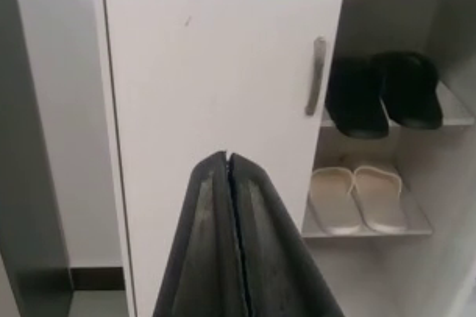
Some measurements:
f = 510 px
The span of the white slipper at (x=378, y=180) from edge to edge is 3.0 inches.
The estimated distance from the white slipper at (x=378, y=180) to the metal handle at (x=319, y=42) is 15.3 inches.
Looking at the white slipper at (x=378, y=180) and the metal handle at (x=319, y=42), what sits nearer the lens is the metal handle.
